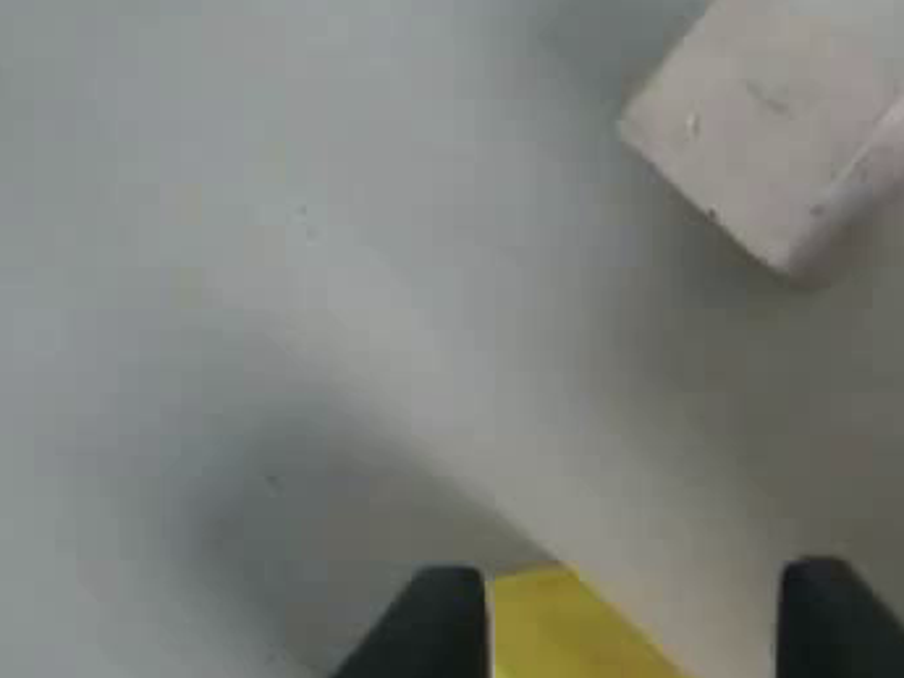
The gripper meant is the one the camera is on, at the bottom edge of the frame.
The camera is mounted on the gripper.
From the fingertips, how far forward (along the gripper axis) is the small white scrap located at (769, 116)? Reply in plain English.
The along-axis distance from the fingertips to the small white scrap located at (769, 116) works out to 12.8 centimeters.
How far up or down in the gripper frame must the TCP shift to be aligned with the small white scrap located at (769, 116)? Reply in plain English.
The up/down move of the end effector in its own frame that lines it up with the small white scrap located at (769, 116) is 2.4 centimeters up.
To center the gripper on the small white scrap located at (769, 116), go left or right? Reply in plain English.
The small white scrap located at (769, 116) lies to the gripper's right.
